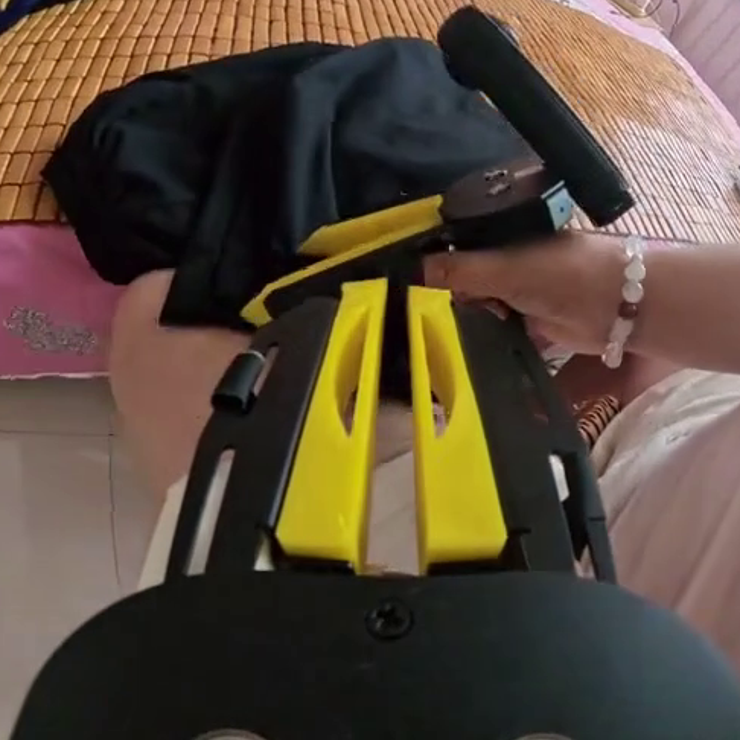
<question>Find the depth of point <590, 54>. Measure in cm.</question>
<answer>Point <590, 54> sits 95.0 cm from the camera.</answer>
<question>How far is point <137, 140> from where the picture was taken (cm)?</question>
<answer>Point <137, 140> sits 37.0 cm from the camera.</answer>
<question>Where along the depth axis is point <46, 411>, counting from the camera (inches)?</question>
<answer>Point <46, 411> has a depth from the camera of 36.2 in.</answer>
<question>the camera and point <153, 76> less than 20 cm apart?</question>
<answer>Nope.</answer>
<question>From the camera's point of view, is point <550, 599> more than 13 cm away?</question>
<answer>Nope.</answer>
